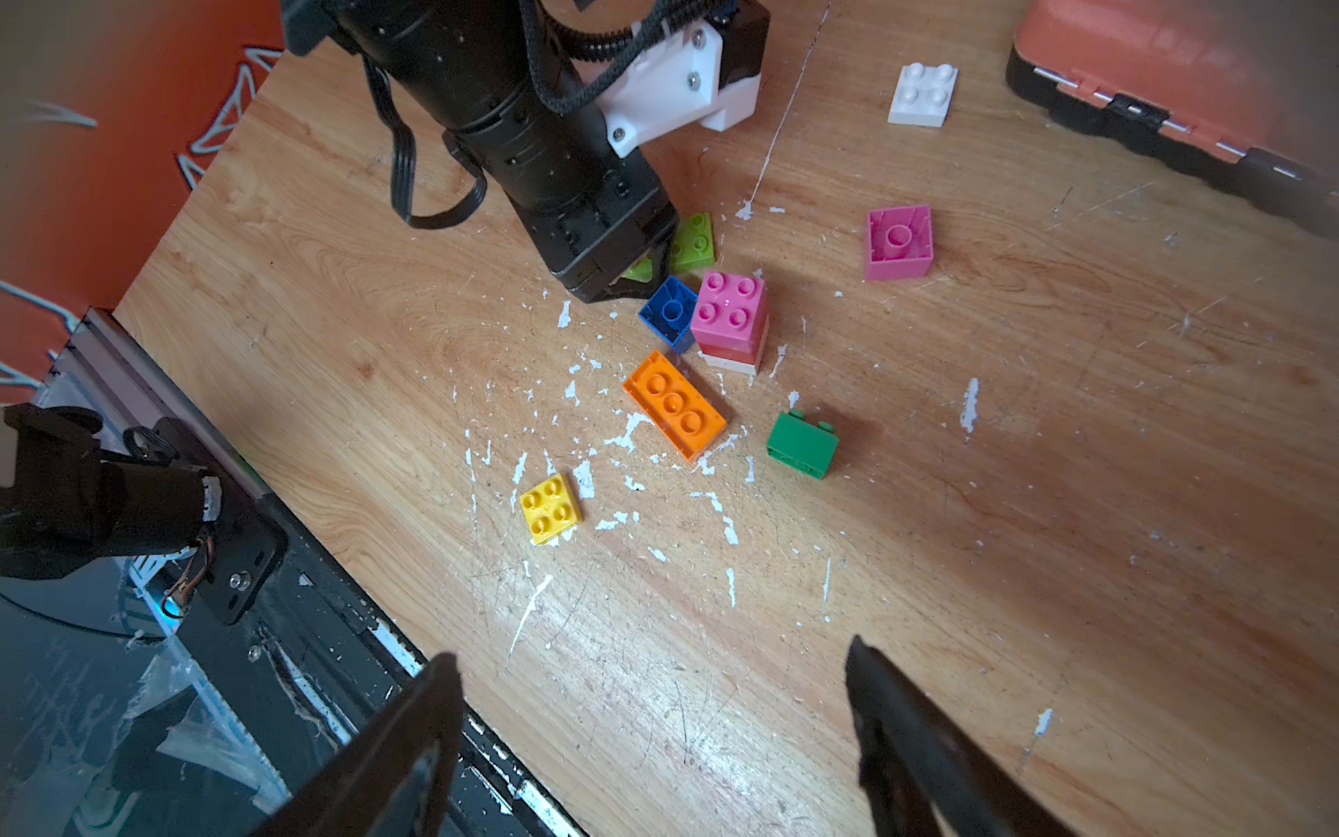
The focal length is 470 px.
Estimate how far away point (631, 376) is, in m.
0.29
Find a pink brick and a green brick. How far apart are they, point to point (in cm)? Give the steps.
Pink brick: pixel (899, 239), depth: about 26.8 cm
Green brick: pixel (802, 446), depth: about 24.0 cm
Gap in the image plane: about 12.6 cm
Depth gap = 26.8 - 24.0 = 2.8 cm
Distance = sqrt(gap in the image plane^2 + depth gap^2) = sqrt(12.6^2 + 2.8^2) = 12.9 cm
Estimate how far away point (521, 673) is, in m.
0.29
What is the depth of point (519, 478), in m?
0.32
